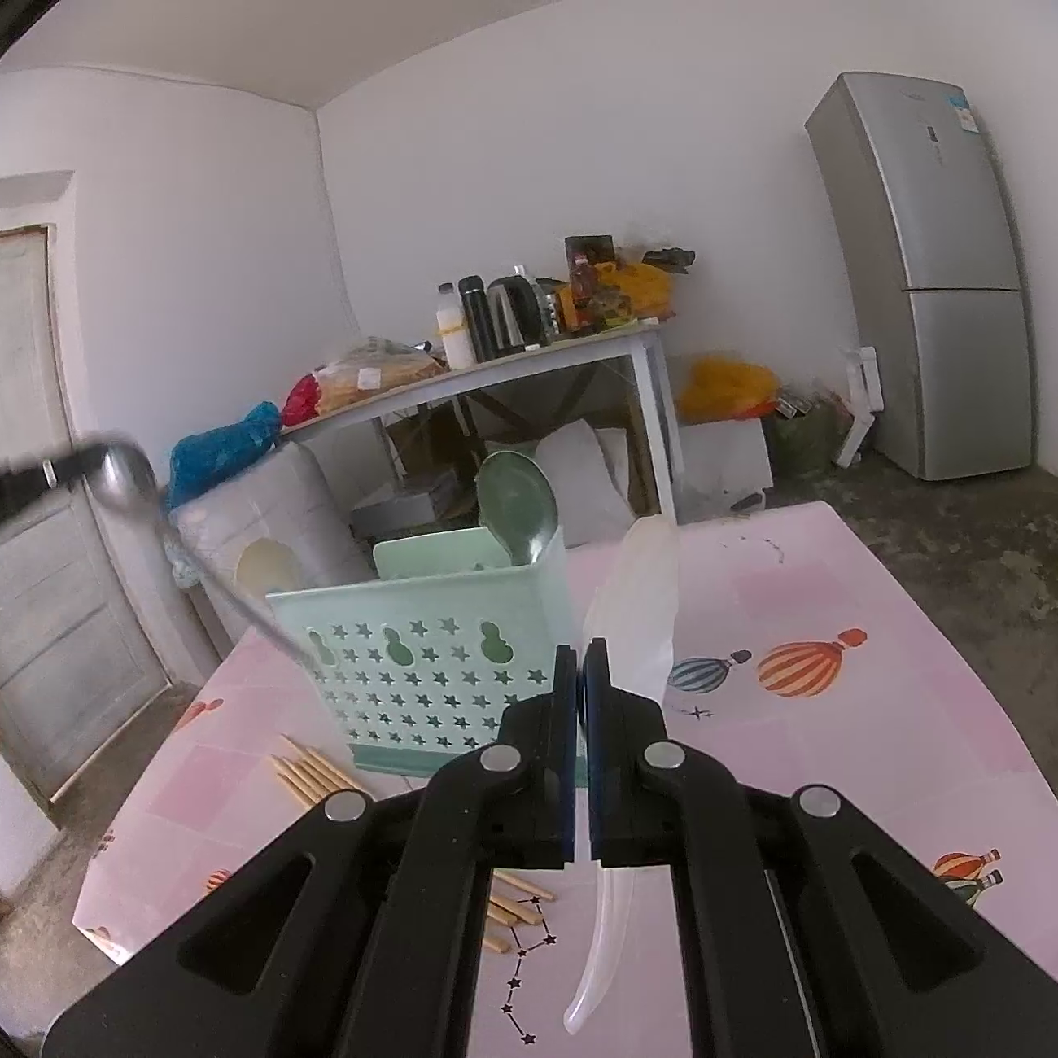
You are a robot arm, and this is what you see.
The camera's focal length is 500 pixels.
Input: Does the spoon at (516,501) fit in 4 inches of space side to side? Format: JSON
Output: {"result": true}
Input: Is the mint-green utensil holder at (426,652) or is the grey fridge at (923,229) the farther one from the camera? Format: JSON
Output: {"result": "grey fridge"}
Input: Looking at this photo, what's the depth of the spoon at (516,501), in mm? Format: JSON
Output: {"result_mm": 235}
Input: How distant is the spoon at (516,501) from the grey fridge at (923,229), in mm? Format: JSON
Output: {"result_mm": 1876}
